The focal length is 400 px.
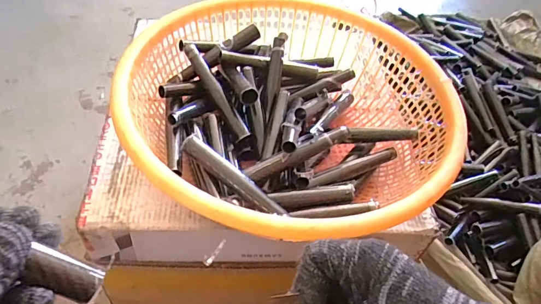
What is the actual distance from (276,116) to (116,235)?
0.246 metres

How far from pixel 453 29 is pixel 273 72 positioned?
91.9 cm

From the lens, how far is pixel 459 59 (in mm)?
1084

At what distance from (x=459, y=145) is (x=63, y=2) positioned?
4.083ft

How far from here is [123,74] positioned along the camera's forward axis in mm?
457

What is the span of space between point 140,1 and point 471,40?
3.382ft

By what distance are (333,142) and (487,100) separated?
2.156ft

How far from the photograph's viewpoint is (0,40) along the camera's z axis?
1.103m

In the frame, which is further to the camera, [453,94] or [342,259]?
[453,94]

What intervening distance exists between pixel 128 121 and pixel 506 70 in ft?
3.564

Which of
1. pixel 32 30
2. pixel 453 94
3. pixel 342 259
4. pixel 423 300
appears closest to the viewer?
pixel 423 300

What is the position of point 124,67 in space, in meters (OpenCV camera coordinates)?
(-0.168, -0.097, 0.464)

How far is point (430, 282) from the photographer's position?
233 millimetres

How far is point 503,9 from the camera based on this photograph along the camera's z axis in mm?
1455

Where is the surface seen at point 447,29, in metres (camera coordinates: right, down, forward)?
(0.545, -0.378, 1.242)

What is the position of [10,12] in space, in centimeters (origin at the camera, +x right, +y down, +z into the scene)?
(-76.3, -41.0, 118.3)

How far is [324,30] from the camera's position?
0.628 meters

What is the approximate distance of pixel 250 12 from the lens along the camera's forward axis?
609mm

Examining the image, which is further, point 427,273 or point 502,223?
point 502,223

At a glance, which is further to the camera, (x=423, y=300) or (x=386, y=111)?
(x=386, y=111)

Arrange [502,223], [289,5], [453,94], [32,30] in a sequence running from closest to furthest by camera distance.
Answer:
[453,94] < [289,5] < [502,223] < [32,30]

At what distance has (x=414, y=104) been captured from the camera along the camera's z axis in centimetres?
55.5

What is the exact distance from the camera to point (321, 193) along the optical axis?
477 millimetres
